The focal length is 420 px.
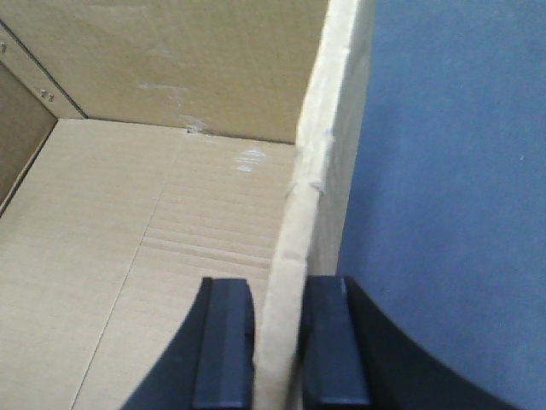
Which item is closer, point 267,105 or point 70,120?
point 267,105

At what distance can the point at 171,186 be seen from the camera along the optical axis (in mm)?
350

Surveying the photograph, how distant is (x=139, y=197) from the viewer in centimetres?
35.0

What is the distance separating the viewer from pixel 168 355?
78mm

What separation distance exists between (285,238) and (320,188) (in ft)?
0.046

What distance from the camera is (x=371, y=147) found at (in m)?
0.491

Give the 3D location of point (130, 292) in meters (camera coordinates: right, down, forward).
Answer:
(-0.104, 0.074, 0.311)

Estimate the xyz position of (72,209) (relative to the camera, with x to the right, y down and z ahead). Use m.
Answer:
(-0.168, 0.015, 0.356)

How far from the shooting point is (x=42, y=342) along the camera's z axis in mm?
303

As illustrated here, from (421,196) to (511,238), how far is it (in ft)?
0.316

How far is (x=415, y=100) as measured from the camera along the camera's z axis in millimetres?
542

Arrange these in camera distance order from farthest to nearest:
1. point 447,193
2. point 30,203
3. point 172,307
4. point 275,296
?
point 447,193 > point 30,203 > point 172,307 > point 275,296

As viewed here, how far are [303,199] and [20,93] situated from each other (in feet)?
1.196

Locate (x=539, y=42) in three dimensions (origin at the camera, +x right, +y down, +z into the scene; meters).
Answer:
(0.354, -0.198, 0.563)

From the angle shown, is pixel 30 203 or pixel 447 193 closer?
pixel 30 203

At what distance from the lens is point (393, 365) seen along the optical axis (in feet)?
0.230

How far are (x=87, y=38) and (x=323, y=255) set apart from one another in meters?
0.265

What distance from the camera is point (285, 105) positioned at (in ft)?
1.010

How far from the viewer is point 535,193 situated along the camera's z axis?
45.6 cm

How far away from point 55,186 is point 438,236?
379 millimetres

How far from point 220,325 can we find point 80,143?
353 millimetres

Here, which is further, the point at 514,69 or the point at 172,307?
the point at 514,69

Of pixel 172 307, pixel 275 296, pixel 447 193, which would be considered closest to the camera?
pixel 275 296
